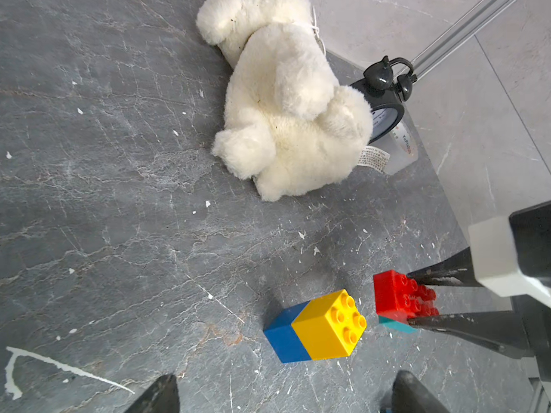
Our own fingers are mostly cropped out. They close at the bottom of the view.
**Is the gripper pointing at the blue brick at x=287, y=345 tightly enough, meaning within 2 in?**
no

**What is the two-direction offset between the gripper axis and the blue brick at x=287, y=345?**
0.1 in right / 3.9 in down

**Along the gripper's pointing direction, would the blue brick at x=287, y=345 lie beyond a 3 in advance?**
yes

